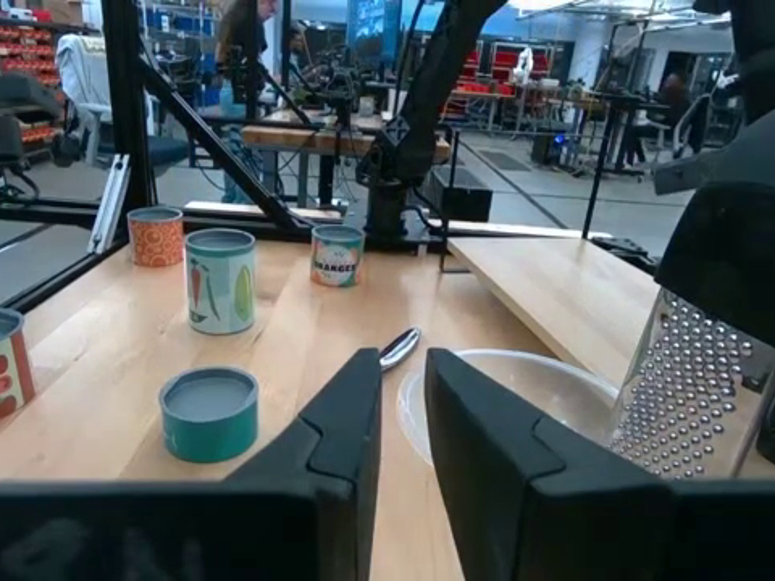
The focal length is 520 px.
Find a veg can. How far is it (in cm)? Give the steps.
Pixel: (222, 249)
Opposite edges: (220, 229), (220, 333)
Span in pixels = 333 - 229 = 104 px
Physical span ≈ 10.2 cm
Depth = focal length · physical span / span in pixels = 520 · 10.2 / 104 = 51.0 cm
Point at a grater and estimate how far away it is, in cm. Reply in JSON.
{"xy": [745, 402], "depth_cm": 17.0}
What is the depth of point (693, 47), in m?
3.558
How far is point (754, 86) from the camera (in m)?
0.336
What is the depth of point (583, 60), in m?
4.013
